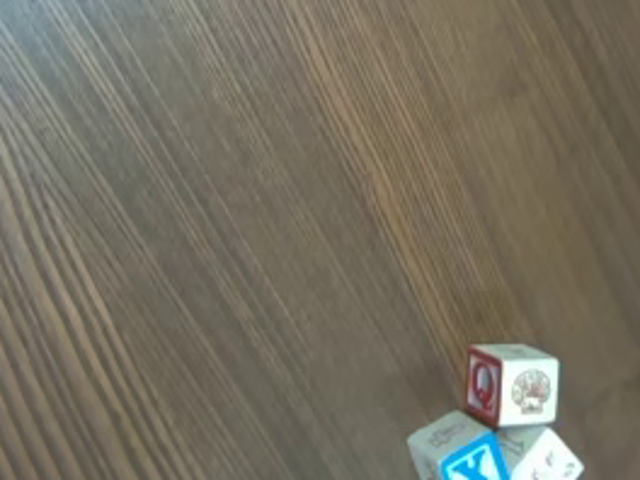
Question: Is the horse cube near (x=515, y=374) too wide for fingers limited to a 0.02 m opening?
(1) Yes
(2) No
Answer: 1

Question: Does the horse cube near (x=515, y=374) need to be pushed right or left to be horizontally centred in the photo?
(1) right
(2) left
Answer: 2

